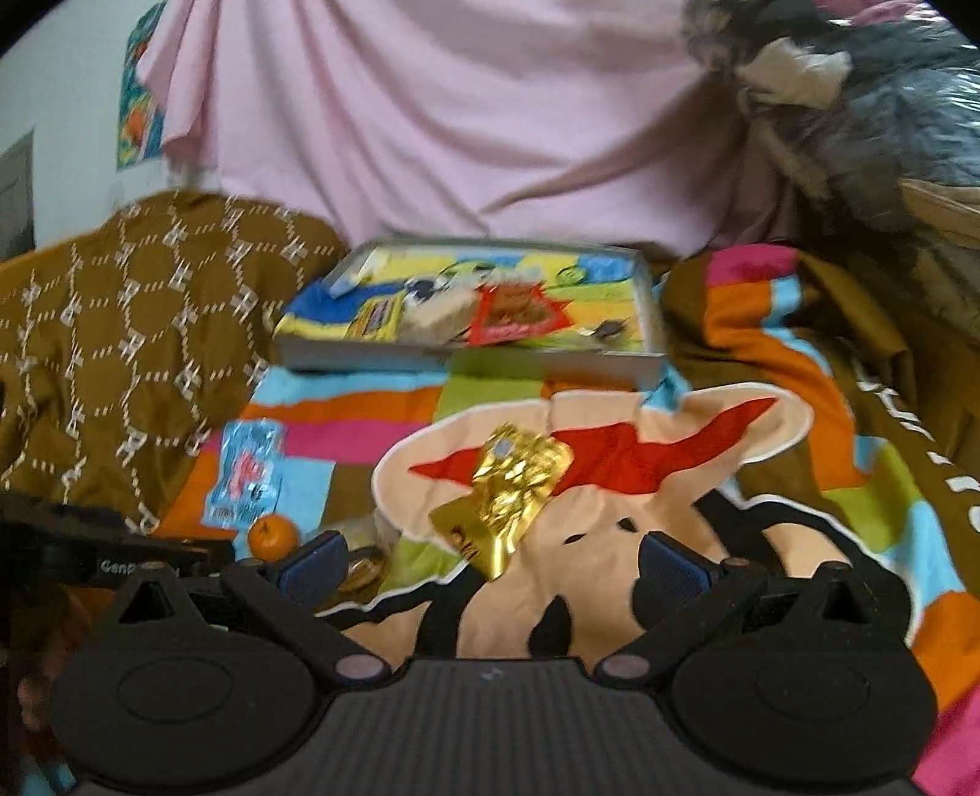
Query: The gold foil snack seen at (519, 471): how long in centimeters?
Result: about 10.0 cm
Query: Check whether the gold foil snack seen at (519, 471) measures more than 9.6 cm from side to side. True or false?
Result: false
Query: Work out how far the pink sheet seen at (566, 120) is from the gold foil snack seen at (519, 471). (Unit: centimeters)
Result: about 45.3 cm
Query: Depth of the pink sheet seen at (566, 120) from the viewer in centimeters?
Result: about 47.3 cm
